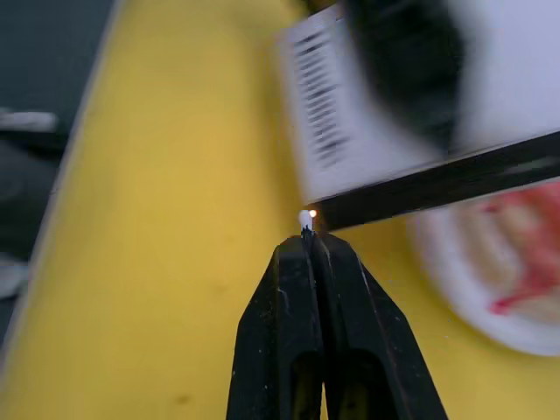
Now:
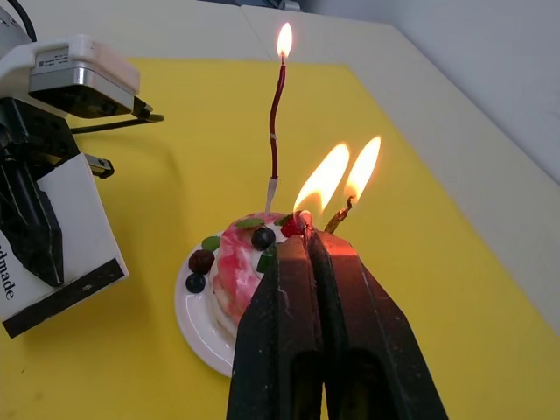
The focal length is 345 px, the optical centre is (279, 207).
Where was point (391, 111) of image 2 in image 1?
out of view
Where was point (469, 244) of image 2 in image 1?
out of view
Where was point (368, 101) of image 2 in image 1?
out of view
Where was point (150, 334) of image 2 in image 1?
[404, 260]
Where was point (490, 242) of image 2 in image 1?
out of view
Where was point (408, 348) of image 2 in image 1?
on the gripper
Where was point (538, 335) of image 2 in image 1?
out of view
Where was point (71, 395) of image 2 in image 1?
hidden
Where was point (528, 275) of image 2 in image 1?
out of view
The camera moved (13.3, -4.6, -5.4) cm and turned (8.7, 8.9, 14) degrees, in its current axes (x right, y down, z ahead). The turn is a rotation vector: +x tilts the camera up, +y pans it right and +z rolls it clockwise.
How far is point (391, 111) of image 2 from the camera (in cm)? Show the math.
In image 1: out of view, so can't triangulate
Depth by eye ≈ 52.2 cm
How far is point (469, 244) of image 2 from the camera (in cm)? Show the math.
In image 1: out of view, so can't triangulate
Depth by eye ≈ 38.0 cm
